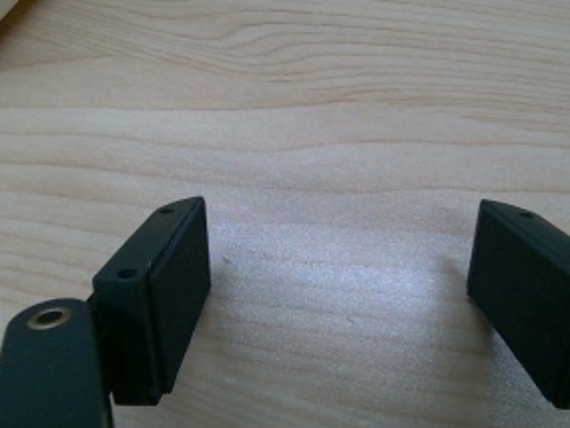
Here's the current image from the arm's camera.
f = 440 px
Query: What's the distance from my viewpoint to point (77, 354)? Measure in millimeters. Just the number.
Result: 57
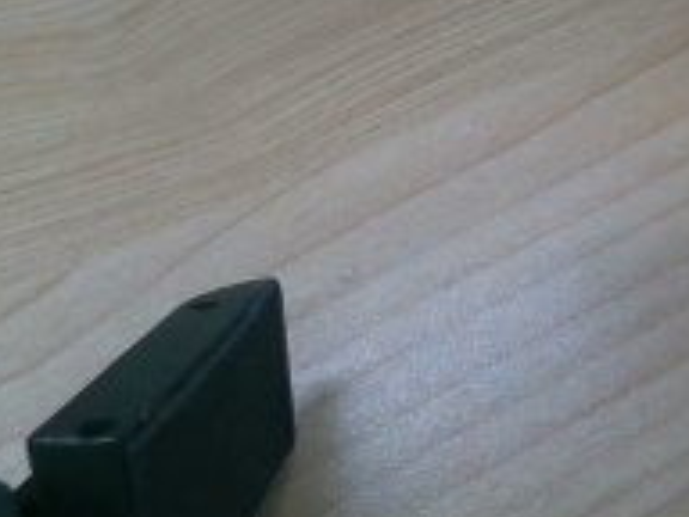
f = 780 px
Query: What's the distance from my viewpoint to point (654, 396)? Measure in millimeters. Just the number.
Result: 101
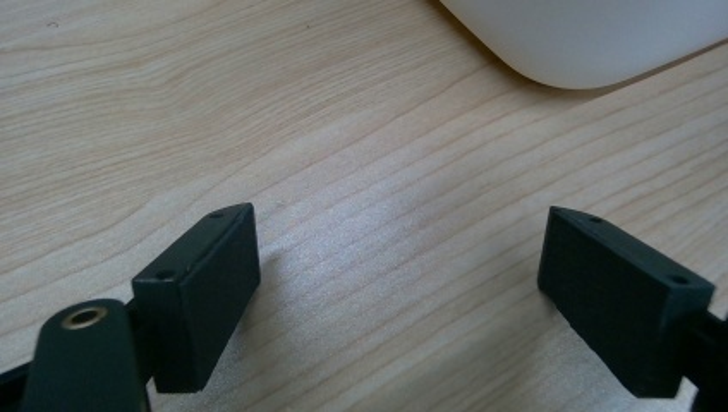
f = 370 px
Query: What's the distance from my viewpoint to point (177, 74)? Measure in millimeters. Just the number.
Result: 140
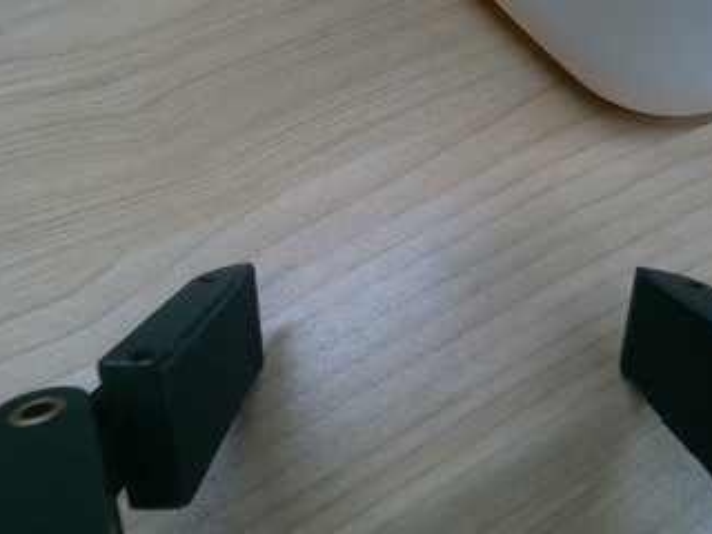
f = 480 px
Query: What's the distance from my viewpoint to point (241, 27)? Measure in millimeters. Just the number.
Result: 159
